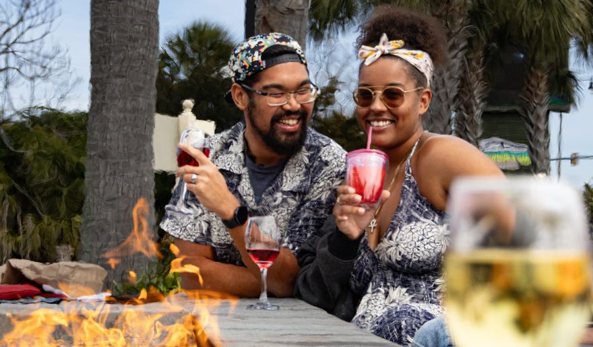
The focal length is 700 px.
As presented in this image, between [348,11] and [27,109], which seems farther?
[348,11]

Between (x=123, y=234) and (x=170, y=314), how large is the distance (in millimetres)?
4129

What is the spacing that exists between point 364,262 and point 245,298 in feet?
2.17

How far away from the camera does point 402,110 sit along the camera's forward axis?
3.00 m

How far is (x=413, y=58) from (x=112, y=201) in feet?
14.6

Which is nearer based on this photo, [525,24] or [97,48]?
[97,48]

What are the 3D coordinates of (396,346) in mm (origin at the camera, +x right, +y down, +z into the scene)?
(280, 484, 1949)

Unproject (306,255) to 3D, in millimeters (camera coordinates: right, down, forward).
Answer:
(47, 398, 3371)

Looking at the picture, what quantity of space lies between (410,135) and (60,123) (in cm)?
1465

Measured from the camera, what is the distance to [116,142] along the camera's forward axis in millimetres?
6875

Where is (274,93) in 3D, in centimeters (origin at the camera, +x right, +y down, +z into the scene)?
(-11, -40, 348)

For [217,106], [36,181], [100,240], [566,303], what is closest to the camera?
[566,303]

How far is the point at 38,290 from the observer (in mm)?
3609

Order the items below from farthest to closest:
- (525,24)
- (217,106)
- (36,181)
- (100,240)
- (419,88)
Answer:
1. (217,106)
2. (525,24)
3. (36,181)
4. (100,240)
5. (419,88)

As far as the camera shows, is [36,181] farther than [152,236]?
Yes

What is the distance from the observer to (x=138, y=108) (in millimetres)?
6988

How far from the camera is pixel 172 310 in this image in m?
3.00

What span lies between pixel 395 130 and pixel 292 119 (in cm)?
67

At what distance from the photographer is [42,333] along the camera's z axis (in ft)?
10.7

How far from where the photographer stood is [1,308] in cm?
320

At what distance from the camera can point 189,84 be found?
23.6m

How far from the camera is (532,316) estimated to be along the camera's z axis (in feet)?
2.32

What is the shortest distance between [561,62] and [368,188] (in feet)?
64.5
